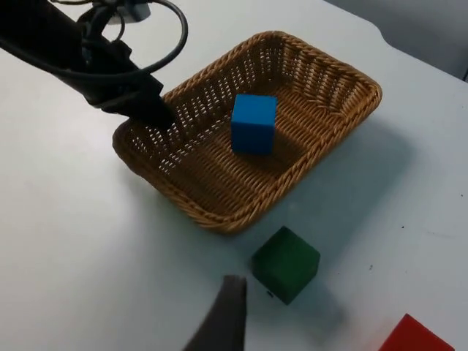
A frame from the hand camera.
Question: After swapping the positions of the green cube at <285, 263> and the red cube at <410, 336> in an editor, which side of the green cube at <285, 263> is the red cube at <410, 336> on, right or left?
Answer: left

Question: Does a band rising from the image's bottom edge touch the red cube at <410, 336> before it touches the blue cube at <254, 113>?
Answer: yes

Question: After the red cube at <410, 336> and the blue cube at <254, 113> trade places, the red cube at <410, 336> ends up on which side of where it started in the image, left or right?
Answer: left

